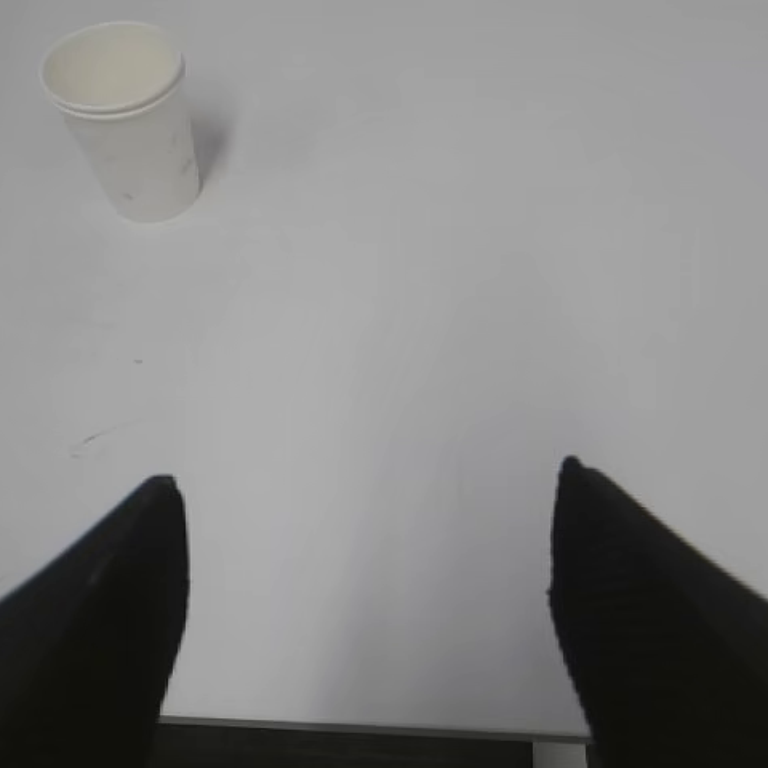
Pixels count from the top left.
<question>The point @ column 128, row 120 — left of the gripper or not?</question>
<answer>yes</answer>
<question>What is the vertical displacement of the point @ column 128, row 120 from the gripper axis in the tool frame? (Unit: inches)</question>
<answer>up 0.7 in</answer>
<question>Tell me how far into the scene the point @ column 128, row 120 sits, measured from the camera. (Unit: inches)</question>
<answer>about 15.5 in</answer>
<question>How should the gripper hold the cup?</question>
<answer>Grip it gently around the sides, since too much force could crush its thin walls.</answer>
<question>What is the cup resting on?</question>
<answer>The cup is resting on a white tabletop.</answer>
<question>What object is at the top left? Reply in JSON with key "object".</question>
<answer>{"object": "white paper cup"}</answer>
